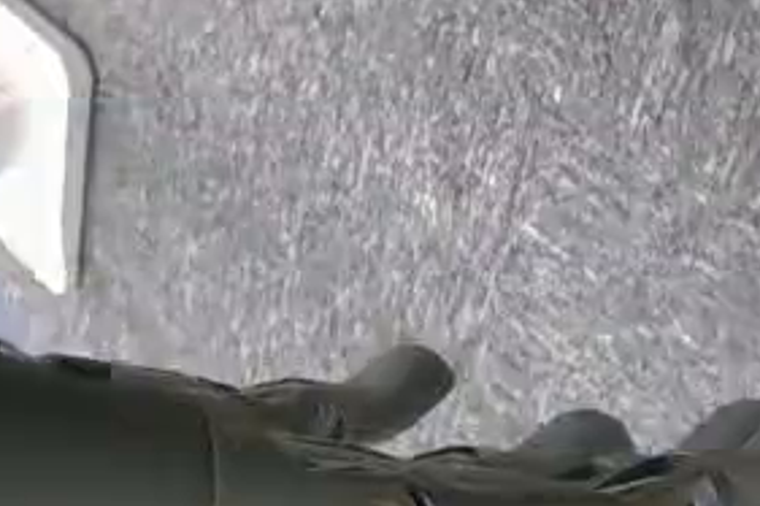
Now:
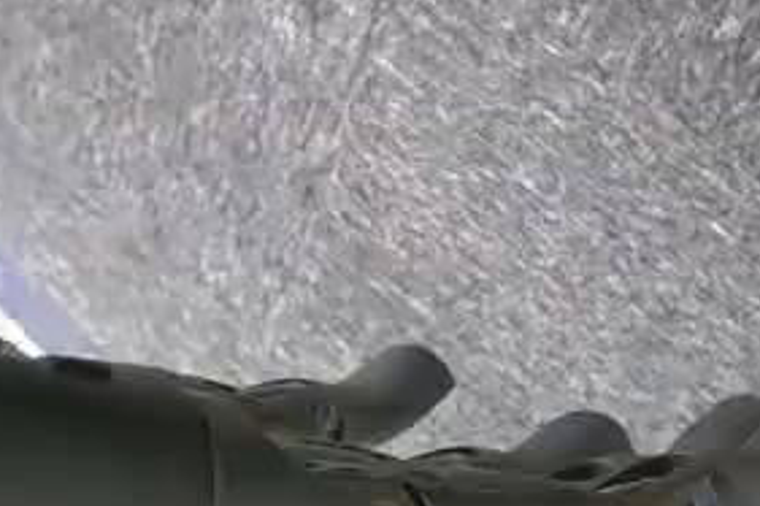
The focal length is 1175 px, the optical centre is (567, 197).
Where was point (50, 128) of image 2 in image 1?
[198, 325]
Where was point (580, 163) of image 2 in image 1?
[739, 312]
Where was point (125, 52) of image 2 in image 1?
[269, 243]
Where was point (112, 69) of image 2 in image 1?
[256, 260]
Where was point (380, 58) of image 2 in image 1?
[524, 225]
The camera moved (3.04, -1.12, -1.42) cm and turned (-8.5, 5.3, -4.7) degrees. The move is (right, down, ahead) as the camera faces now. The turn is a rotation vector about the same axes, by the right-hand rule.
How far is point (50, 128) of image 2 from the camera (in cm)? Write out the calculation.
In image 1: (198, 325)
Lens distortion: small
With the camera's turn undone = (198, 325) rotated by (8.5, -5.3, 4.7) degrees = (74, 115)
Disparity in x = 74 − 50 = 24 px
Pixels from centre = 74 − 567 = -493 px
Depth = (focal length × move right − pixels from centre × move ahead) / disparity = (1175 × 3.04 − (-493) × (-1.42)) / 24 = (3572 − 700.06) / 24 = 2871.94 / 24 = 119.7 cm
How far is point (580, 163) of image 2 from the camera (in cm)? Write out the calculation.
In image 1: (739, 312)
Lens distortion: small
With the camera's turn undone = (739, 312) rotated by (8.5, -5.3, 4.7) degrees = (626, 146)
Disparity in x = 626 − 580 = 46 px
Pixels from centre = 626 − 567 = 59 px
Depth = (focal length × move right − pixels from centre × move ahead) / disparity = (1175 × 3.04 − 59 × (-1.42)) / 46 = (3572 − (-83.78)) / 46 = 3655.78 / 46 = 79.5 cm
